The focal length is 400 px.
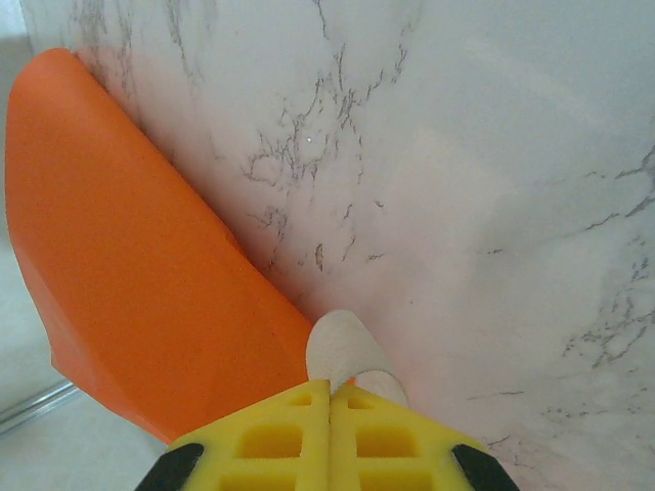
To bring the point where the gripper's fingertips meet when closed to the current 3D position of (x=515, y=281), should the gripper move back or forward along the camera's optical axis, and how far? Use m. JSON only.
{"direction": "forward", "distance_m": 0.033}

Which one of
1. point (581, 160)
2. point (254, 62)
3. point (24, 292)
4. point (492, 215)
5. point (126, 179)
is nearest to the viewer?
point (581, 160)

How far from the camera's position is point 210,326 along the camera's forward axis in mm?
187

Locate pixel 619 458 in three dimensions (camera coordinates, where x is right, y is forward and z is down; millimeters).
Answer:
(90, 123, 65)

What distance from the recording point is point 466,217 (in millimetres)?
130

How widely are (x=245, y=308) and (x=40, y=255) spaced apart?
13.8 centimetres

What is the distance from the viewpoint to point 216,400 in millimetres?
179

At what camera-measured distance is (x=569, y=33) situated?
0.09 metres

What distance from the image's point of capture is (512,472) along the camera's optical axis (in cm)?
15.6

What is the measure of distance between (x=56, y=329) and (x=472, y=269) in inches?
9.42

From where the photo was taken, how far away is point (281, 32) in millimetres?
155

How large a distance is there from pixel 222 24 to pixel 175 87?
6.3 cm

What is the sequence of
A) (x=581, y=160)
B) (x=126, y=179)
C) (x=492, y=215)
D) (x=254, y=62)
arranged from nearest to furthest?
(x=581, y=160) < (x=492, y=215) < (x=254, y=62) < (x=126, y=179)

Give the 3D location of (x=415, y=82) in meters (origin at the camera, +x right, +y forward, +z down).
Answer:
(0.027, 0.125, -0.052)

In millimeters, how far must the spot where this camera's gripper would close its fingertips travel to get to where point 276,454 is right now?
22

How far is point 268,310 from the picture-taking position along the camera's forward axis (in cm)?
18.8

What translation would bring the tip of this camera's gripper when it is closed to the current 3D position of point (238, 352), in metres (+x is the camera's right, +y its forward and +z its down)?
(-0.041, 0.089, 0.011)

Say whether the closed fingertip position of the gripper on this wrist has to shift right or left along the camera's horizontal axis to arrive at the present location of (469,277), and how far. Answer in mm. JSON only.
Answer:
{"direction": "right", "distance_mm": 48}

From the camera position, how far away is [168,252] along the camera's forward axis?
0.20 meters

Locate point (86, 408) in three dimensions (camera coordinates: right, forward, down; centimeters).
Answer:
(-48.3, 80.0, 32.1)

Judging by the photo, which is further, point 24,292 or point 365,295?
point 24,292

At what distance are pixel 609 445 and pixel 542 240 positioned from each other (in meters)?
0.07

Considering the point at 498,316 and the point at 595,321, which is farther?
the point at 498,316

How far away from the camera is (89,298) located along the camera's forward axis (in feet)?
0.69

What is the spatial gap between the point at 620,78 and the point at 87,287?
0.24 meters

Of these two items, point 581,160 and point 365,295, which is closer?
point 581,160
